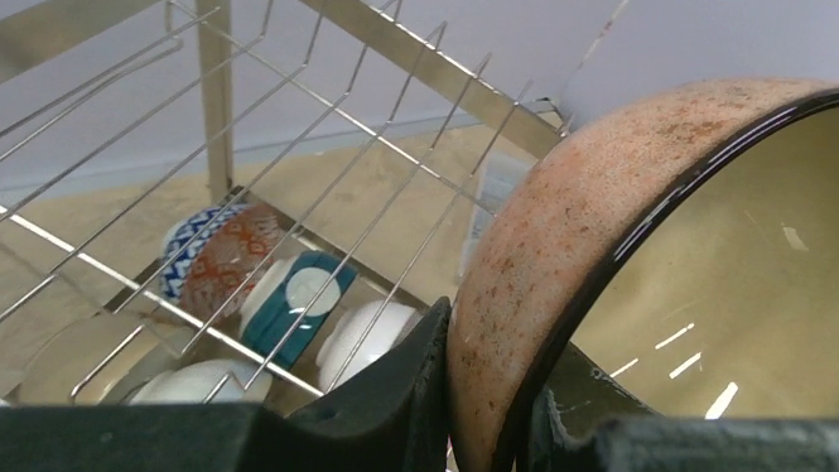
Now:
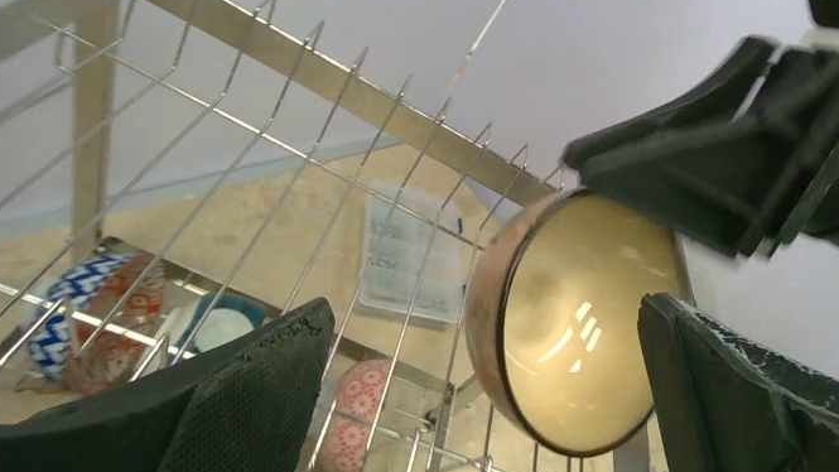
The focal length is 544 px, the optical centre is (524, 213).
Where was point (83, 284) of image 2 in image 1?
[202, 229]
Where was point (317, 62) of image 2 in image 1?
[401, 35]
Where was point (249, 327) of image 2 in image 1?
[338, 293]
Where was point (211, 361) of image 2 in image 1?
on the gripper
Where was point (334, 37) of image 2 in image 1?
[462, 6]
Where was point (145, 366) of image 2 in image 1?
[245, 311]
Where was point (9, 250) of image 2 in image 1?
[170, 188]
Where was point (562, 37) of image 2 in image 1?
[707, 13]
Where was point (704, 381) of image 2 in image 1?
on the gripper
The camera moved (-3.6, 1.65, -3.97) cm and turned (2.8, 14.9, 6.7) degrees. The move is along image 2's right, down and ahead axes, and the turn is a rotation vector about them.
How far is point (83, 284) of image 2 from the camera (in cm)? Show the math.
Match in image 1: (202, 229)
Lens distortion: small
Without the rotation = (202, 229) rotated by (-2.8, -14.9, -6.7) degrees = (-25, 318)
Parallax in x = -25 − 83 = -108 px
Pixels from centre = -25 − 524 = -549 px
Depth = (focal length × move right − pixels from centre × move ahead) ÷ parallax = (544 × (-3.6) − (-549) × (-3.97)) ÷ (-108) = (-1958.4 − 2179.53) ÷ (-108) = -4137.93 ÷ (-108) = 38.3 cm
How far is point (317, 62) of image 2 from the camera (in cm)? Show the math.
Match in image 1: (401, 35)
Lens distortion: small
Without the rotation = (401, 35) rotated by (-2.8, -14.9, -6.7) degrees = (221, 73)
Parallax in x = 221 − 317 = -96 px
Pixels from centre = 221 − 524 = -303 px
Depth = (focal length × move right − pixels from centre × move ahead) ÷ parallax = (544 × (-3.6) − (-303) × (-3.97)) ÷ (-96) = (-1958.4 − 1202.91) ÷ (-96) = -3161.31 ÷ (-96) = 32.9 cm
